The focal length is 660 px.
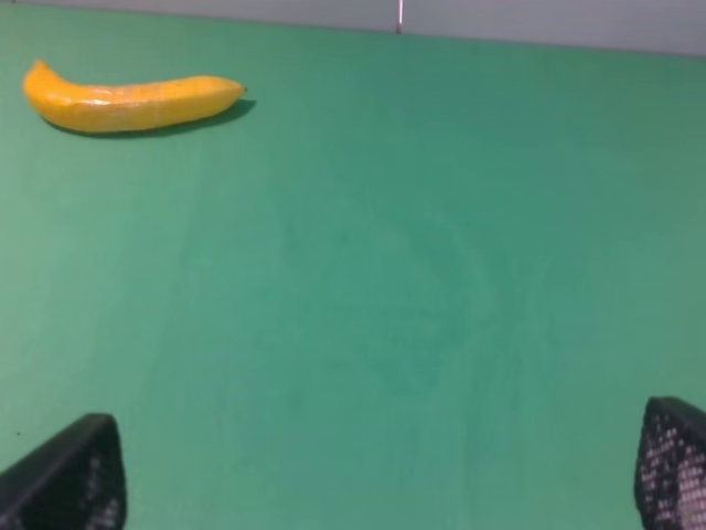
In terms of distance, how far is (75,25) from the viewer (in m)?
0.684

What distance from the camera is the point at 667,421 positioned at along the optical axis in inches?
4.62

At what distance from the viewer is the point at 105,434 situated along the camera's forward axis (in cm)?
11.4

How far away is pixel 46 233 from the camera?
1.604ft

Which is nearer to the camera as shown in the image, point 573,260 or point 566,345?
point 566,345

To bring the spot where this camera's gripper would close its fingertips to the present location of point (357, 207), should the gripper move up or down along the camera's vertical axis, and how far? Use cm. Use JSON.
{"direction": "up", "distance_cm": 7.8}

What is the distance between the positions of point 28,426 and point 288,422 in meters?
0.149

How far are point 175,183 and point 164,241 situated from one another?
0.062 m

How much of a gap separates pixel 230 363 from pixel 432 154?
0.804 ft

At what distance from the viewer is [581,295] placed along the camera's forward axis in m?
0.442

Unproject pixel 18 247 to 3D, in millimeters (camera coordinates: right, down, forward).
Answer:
(-237, -15, 479)

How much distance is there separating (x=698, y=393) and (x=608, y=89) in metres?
0.308

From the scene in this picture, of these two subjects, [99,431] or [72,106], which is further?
[72,106]

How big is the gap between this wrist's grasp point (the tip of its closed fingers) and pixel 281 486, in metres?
0.258

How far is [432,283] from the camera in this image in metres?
0.451

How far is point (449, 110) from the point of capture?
1.899ft

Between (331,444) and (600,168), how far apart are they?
1.022 feet

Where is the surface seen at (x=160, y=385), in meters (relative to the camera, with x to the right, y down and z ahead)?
(-0.114, 0.070, 0.402)

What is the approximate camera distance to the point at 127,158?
544 mm

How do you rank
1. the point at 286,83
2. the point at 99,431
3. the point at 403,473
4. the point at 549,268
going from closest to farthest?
1. the point at 99,431
2. the point at 403,473
3. the point at 549,268
4. the point at 286,83

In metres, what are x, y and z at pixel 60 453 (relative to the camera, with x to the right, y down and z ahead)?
(-0.044, 0.028, 0.103)

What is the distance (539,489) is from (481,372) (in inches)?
2.97

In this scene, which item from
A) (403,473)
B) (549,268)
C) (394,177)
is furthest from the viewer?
(394,177)

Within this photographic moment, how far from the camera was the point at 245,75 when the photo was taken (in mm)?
621

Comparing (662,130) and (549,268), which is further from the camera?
(662,130)

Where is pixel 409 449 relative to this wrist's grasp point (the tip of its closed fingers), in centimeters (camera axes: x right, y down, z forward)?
(2.8, 7.0, 25.2)

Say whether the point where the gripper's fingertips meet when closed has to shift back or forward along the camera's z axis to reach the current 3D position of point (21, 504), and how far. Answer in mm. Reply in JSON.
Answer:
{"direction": "back", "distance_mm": 29}
